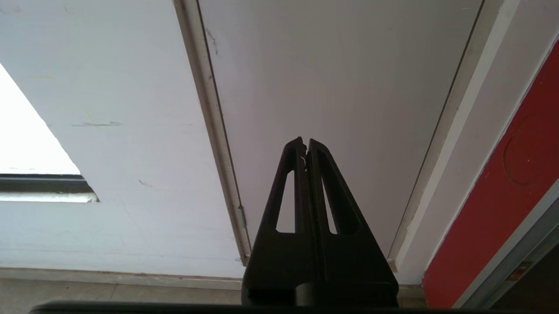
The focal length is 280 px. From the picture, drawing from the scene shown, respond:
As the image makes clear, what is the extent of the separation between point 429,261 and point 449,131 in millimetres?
521

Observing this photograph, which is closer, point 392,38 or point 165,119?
point 392,38

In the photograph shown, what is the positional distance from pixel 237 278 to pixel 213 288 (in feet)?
0.45

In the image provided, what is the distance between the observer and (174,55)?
0.55 metres

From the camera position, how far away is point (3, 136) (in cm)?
83.6

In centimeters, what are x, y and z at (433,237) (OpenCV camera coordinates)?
(46.5, 24.2, 86.9)

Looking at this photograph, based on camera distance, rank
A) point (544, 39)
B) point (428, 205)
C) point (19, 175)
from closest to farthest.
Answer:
point (544, 39) → point (428, 205) → point (19, 175)

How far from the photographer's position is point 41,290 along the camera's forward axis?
1.22 meters

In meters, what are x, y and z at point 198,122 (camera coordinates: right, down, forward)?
(-0.190, -0.085, 0.654)

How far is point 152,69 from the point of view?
0.58 metres

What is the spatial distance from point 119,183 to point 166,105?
0.34m

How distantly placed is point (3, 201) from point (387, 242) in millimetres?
1278

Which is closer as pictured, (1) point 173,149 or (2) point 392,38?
(2) point 392,38

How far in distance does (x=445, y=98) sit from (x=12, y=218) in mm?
1384

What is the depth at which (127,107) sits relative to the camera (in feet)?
2.10

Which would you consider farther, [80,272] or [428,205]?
[80,272]

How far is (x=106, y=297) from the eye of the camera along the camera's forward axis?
1166mm

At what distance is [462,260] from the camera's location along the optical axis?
2.490 ft

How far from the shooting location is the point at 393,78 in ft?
1.93

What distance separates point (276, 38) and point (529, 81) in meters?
0.49

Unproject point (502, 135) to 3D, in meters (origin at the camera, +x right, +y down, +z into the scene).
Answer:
(0.477, -0.050, 0.610)

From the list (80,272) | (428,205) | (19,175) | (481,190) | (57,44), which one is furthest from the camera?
(80,272)

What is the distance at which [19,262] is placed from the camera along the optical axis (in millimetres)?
1199
